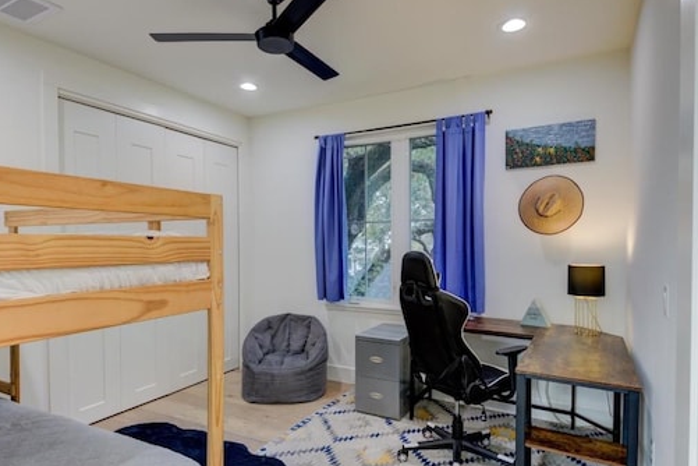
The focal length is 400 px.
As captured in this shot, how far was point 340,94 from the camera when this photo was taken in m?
3.74

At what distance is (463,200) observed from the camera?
3.28 meters

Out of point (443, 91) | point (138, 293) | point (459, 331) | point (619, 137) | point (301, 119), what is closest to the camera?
point (138, 293)

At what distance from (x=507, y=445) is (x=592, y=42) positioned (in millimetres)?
2733

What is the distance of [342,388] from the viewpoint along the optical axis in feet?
12.2

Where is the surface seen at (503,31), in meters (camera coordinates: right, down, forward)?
(0.98, -1.27, 2.66)

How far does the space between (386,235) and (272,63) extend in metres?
1.73

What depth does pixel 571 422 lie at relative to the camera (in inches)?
112

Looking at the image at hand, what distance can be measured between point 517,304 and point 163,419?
9.49 ft

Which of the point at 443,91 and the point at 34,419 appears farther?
the point at 443,91

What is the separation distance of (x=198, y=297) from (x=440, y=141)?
266cm

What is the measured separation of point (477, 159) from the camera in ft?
10.7

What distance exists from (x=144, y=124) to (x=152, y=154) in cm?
24

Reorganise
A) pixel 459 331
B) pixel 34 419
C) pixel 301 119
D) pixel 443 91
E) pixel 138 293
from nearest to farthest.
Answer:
pixel 138 293, pixel 34 419, pixel 459 331, pixel 443 91, pixel 301 119

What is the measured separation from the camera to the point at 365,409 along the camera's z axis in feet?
10.2

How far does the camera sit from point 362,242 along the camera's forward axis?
3898mm

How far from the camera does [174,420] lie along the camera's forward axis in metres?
3.00

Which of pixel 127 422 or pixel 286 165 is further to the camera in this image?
pixel 286 165

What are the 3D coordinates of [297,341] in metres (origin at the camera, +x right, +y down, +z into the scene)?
(-0.50, 1.05, 3.85)

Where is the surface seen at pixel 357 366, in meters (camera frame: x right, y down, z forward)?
(0.07, 1.07, 3.18)

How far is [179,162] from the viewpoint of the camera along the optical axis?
12.1 feet

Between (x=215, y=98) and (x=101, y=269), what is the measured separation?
125 inches

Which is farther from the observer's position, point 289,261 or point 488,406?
point 289,261
